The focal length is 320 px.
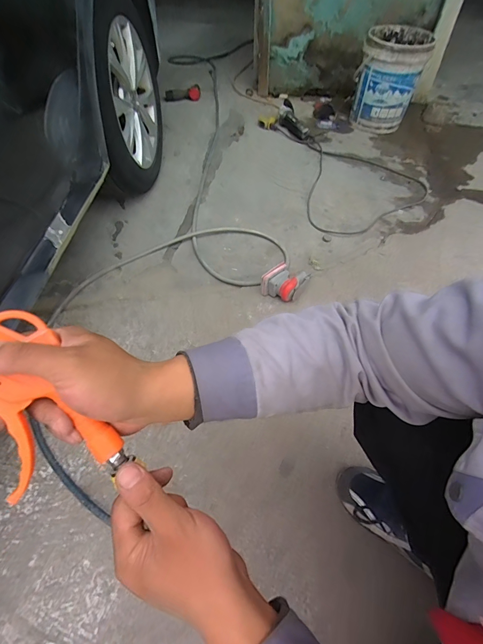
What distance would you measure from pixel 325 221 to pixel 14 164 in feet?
3.21

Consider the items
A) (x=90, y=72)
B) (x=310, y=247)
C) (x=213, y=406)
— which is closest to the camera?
(x=213, y=406)

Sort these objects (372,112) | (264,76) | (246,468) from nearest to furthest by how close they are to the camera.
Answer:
(246,468) → (372,112) → (264,76)

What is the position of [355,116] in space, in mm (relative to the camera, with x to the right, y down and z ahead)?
(571, -1033, 1613)

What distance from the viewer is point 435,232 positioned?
116.3cm

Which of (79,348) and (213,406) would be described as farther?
(213,406)

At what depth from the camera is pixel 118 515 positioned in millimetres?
263

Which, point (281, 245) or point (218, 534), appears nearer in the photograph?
point (218, 534)

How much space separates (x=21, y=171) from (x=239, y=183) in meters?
0.79

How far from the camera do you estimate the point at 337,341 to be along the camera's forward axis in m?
0.31

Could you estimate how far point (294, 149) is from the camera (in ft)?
4.95

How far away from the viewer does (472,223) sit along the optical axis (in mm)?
1195

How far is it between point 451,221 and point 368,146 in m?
0.61

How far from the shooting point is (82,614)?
1.772ft

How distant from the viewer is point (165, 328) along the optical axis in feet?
3.01

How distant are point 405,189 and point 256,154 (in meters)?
0.67

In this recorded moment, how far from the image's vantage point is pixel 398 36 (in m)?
1.42

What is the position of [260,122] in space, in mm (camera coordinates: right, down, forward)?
(100, -1055, 1697)

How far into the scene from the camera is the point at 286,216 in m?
1.22

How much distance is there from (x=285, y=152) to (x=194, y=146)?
46.1 cm

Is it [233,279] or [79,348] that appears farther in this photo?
[233,279]

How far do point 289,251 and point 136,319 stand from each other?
56.0 centimetres

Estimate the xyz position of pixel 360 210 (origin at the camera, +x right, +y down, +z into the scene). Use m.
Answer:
(0.457, -0.426, 1.227)
